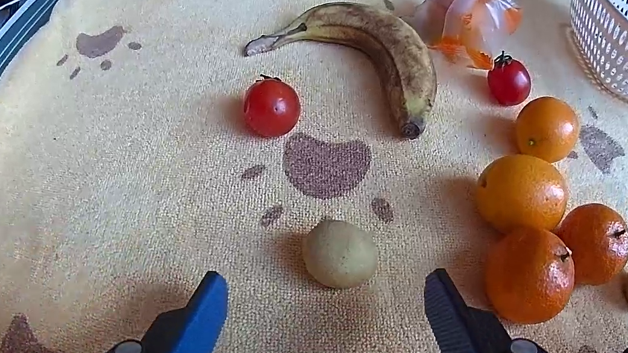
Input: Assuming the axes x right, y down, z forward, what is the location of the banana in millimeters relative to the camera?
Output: 41, -66, 192
